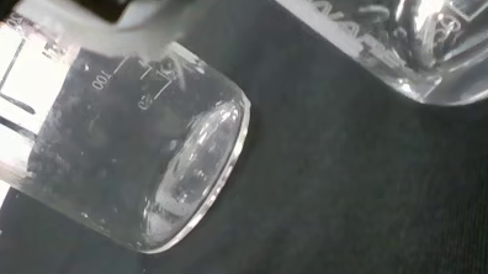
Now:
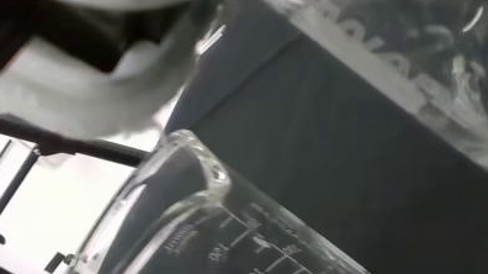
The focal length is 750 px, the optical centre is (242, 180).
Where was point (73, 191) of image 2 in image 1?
hidden
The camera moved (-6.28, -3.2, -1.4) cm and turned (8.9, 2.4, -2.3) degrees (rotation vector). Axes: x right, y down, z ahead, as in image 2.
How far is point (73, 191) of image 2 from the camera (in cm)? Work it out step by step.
Match in image 1: hidden, so can't triangulate
Estimated depth ≈ 255.9 cm
